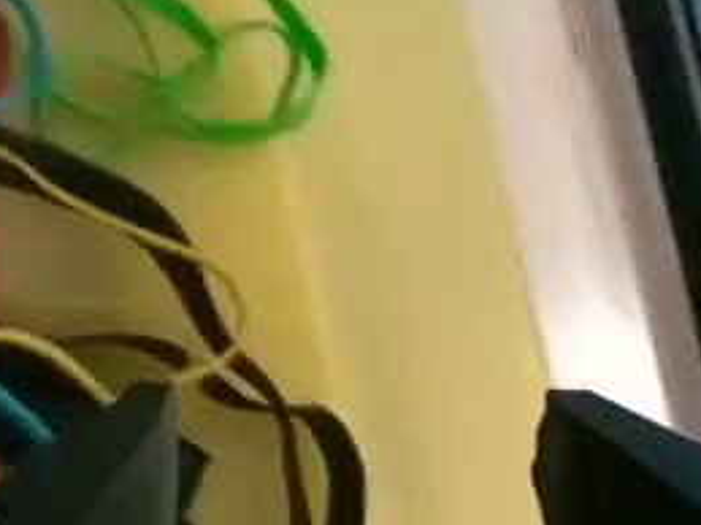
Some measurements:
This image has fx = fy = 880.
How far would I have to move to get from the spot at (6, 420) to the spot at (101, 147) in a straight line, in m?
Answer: 0.069 meters
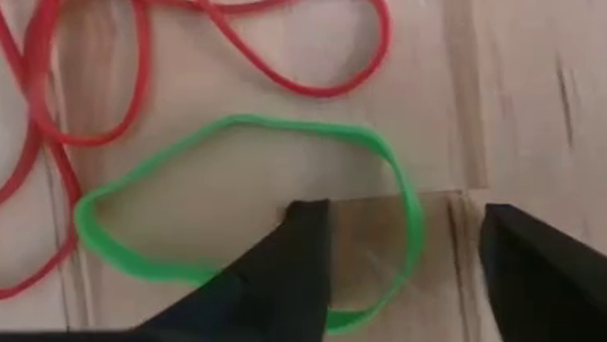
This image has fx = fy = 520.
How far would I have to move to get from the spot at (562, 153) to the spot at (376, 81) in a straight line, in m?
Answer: 0.039 meters
